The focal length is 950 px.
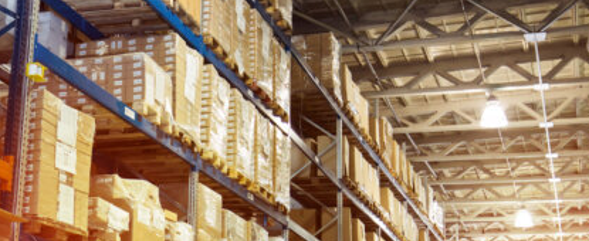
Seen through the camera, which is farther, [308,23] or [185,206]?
[308,23]

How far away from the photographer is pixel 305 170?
12.6m

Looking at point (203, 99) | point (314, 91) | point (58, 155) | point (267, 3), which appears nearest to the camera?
point (58, 155)

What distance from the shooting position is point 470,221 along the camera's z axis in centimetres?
3020

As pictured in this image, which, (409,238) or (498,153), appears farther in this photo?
(498,153)

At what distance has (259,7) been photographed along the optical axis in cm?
979

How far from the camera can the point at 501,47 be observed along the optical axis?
56.5ft

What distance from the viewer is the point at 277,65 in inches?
399

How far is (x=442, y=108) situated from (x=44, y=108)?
14.6 m

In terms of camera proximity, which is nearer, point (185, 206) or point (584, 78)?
point (185, 206)

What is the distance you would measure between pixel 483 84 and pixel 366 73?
6.88 feet

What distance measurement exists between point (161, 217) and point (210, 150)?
1101 millimetres

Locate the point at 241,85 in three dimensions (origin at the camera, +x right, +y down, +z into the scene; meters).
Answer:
(-0.50, -0.33, 9.00)

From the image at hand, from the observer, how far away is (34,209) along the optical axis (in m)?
5.21

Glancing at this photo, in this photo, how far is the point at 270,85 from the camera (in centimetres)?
974

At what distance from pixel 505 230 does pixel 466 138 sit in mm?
11170

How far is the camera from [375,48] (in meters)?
15.0

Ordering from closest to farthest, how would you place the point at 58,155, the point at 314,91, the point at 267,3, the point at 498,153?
1. the point at 58,155
2. the point at 267,3
3. the point at 314,91
4. the point at 498,153

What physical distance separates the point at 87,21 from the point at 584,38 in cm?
1111

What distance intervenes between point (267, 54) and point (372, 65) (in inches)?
316

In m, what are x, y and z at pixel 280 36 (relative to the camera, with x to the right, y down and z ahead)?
(-0.16, -0.94, 10.58)

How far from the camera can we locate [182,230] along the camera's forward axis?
7.21 meters

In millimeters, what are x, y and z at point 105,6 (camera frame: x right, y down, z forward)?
(-1505, -912, 7458)
